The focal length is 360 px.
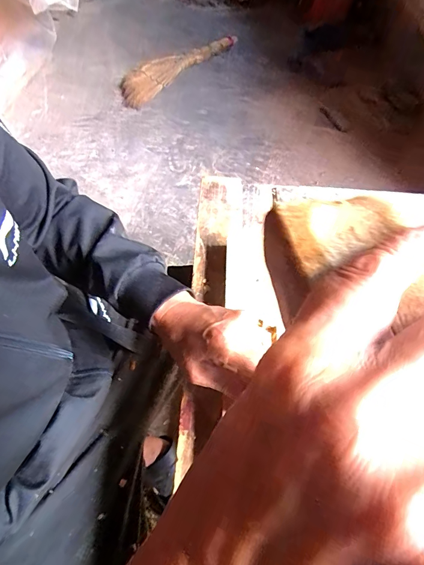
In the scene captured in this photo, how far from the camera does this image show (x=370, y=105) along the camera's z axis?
5.359 ft

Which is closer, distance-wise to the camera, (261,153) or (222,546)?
(222,546)

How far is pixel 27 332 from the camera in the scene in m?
0.313

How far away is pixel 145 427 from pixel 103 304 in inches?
7.75

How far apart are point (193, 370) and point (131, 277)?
125mm

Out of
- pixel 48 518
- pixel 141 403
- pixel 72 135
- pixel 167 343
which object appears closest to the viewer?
pixel 167 343

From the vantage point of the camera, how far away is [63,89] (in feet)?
5.039

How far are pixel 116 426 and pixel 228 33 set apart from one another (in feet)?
6.535

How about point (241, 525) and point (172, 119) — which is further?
point (172, 119)

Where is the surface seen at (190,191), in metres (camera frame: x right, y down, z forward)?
(-0.076, -0.323, 1.266)

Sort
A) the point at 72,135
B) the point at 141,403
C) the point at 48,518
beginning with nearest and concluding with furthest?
the point at 48,518 → the point at 141,403 → the point at 72,135

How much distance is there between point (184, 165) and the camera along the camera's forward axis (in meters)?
1.327

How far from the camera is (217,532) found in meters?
0.105

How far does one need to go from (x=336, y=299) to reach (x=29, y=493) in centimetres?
40.1

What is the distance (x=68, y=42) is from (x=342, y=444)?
2085 millimetres

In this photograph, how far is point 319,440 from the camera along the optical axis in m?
0.092

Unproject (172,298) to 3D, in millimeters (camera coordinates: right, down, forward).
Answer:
(-43, 17, 383)

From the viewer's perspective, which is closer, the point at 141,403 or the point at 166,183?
the point at 141,403

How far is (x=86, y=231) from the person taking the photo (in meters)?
0.422

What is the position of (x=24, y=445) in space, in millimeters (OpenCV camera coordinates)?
(-175, 152, 333)

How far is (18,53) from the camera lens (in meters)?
1.524

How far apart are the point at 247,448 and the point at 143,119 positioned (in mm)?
1599

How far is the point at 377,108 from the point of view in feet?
5.356
